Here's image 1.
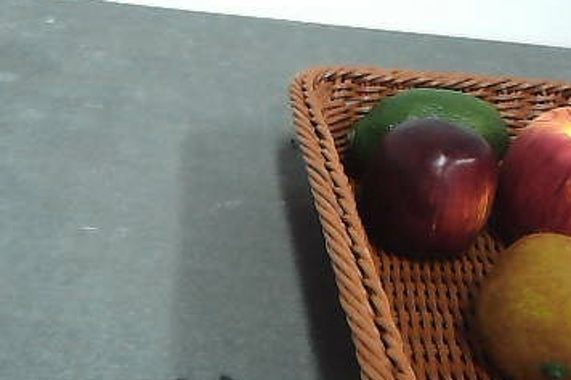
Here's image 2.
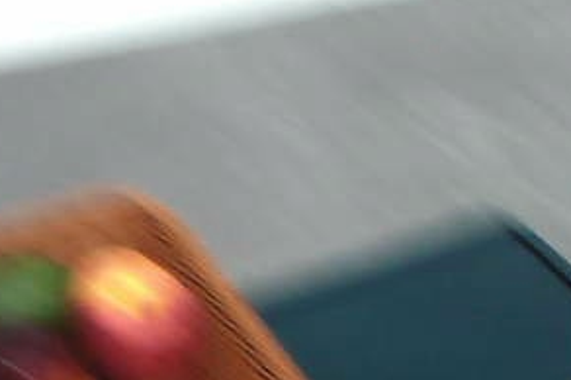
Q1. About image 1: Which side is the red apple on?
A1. Right

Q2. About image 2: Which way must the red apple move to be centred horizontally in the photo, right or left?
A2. Right

